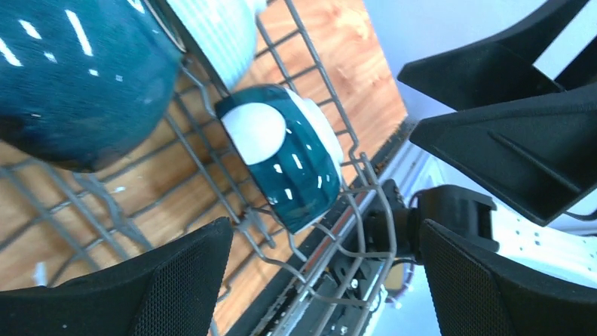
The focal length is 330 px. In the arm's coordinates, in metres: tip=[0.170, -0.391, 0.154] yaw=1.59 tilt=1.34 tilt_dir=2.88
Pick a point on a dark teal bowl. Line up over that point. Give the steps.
Dark teal bowl: at (283, 137)
Spot straight below the gripper: (174, 248)
Gap right in the image ≈ 0.007 m
Gap up in the image ≈ 0.059 m
Image right, in the arm's axes = (cos(yaw), sin(yaw)) = (cos(1.59), sin(1.59)) = (-0.019, 1.000)
Image up, in the arm's axes = (-sin(yaw), cos(yaw)) = (-1.000, -0.019)
Move = gap right · image right + gap up · image up = 0.007 · (-0.019, 1.000) + 0.059 · (-1.000, -0.019) = (-0.059, 0.006) m
New position = tip + move = (0.170, -0.391) + (-0.059, 0.006) = (0.111, -0.385) m
Length of the move = √((-0.059)² + 0.006²) = 0.059 m
Lined up to begin with (within 0.02 m)? 0.059 ≥ 0.02, so no
